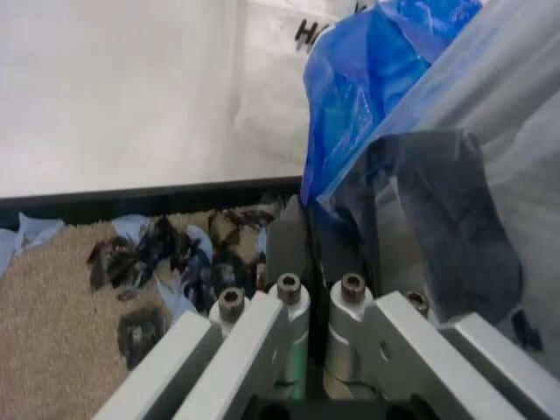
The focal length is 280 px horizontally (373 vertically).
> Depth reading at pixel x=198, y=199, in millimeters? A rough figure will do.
488 mm.
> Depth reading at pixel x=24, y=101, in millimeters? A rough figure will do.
308 mm.
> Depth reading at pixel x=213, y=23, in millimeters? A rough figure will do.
320 mm.
